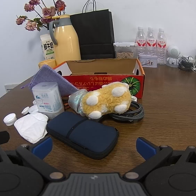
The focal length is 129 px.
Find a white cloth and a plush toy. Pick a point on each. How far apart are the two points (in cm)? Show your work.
White cloth: pixel (32, 128), depth ≈ 26.6 cm
Plush toy: pixel (105, 101), depth ≈ 24.3 cm
Gap in the image plane ≈ 17.4 cm
Depth gap = 26.6 − 24.3 = 2.3 cm
Total distance = √(gap in the image plane² + depth gap²) = √(17.4² + 2.3²) = 17.6 cm
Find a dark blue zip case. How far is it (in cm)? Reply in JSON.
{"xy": [82, 134], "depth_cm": 21.5}
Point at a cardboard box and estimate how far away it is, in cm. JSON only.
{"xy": [103, 81], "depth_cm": 34.7}
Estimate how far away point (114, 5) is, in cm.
59.8
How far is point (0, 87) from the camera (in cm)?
125.9
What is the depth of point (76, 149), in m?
0.21
